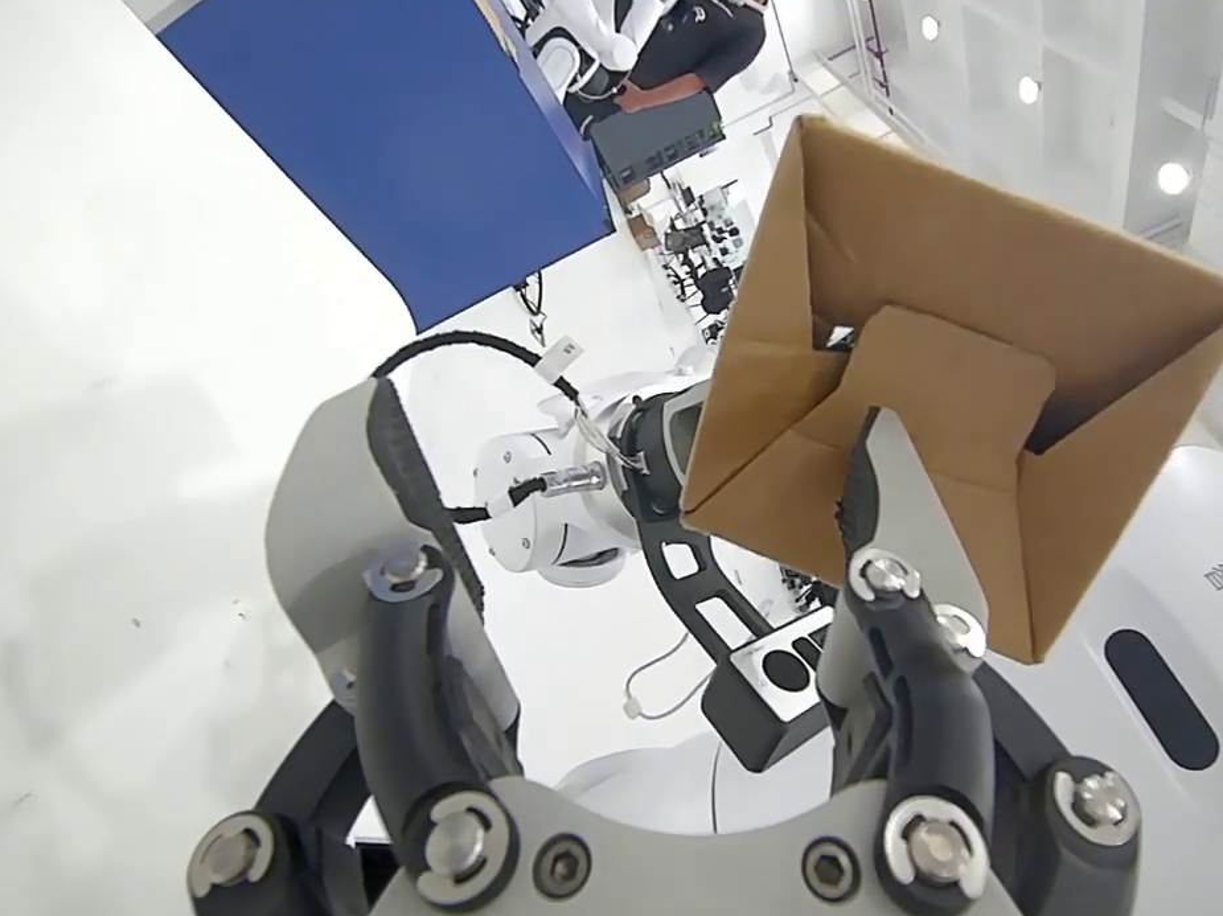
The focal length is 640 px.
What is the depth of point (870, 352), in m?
0.133
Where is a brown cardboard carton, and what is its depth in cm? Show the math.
Pixel: (1042, 354)
Edge pixels: (734, 308), (1150, 479)
Span in the image = sqrt((1150 - 734)^2 + (479 - 308)^2) = 450 px
True span: about 8.3 cm
Distance = focal length * true span / span in the image = 640 * 8.3 / 450 = 11.8 cm
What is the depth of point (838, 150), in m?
0.110
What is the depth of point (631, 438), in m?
0.283
